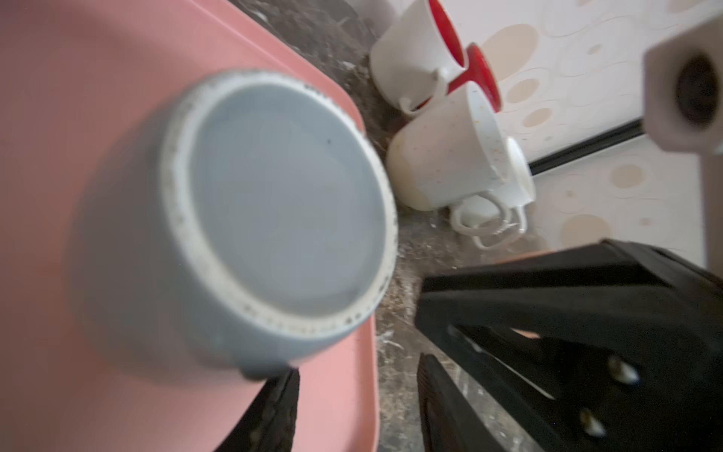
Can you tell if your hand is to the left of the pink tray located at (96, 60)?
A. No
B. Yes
A

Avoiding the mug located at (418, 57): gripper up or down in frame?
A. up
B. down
B

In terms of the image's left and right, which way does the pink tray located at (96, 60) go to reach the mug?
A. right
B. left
A

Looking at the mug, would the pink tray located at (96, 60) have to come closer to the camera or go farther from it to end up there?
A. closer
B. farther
B

